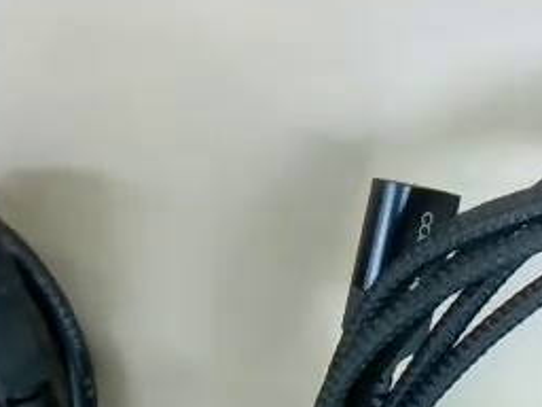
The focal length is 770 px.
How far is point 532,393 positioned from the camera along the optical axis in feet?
0.56

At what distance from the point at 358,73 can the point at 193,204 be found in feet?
0.15

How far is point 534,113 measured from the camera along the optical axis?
0.16m

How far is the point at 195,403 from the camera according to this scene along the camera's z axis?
174mm

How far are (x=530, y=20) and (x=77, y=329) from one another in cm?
12.0

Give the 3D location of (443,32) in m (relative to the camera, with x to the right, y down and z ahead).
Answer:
(0.035, -0.037, 0.157)

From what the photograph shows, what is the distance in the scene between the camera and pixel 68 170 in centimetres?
16.5

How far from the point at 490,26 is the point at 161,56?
0.07m

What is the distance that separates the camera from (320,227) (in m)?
0.17

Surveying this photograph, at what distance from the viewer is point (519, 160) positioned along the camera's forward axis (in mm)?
162

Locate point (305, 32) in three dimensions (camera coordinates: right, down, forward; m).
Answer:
(0.007, -0.036, 0.158)

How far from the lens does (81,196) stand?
0.544 feet

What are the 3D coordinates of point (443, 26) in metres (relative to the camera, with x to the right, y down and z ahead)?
(0.035, -0.038, 0.157)

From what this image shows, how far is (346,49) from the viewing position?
15.8 cm

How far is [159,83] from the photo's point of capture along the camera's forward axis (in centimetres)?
16.1

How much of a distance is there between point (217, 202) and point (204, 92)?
2.4 cm
